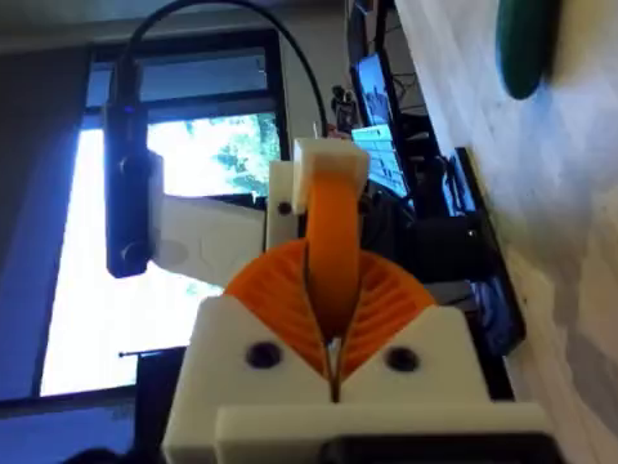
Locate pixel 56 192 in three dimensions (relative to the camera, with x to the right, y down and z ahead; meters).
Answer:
(-1.489, -0.233, 2.826)

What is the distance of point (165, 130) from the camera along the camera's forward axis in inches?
123.22

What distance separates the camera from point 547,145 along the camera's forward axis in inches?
12.45

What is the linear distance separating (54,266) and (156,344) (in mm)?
737

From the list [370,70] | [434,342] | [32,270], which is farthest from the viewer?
[32,270]

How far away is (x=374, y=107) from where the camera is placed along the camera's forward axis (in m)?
0.933

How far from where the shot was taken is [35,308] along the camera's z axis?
258.1 cm

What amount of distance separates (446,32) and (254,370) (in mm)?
490

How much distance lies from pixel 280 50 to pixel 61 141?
1.508 metres

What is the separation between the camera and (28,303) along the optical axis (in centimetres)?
259.2

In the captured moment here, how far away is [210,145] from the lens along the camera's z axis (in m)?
3.118

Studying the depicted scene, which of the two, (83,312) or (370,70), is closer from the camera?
(370,70)

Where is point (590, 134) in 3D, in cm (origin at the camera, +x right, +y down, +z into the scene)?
(16.4, -5.7, 26.7)

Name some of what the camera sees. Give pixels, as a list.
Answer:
- window (186,169)

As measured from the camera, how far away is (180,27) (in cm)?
321.1

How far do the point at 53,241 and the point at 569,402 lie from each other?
289.5cm

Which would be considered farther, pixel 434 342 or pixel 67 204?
pixel 67 204

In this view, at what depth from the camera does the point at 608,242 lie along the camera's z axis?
261 mm
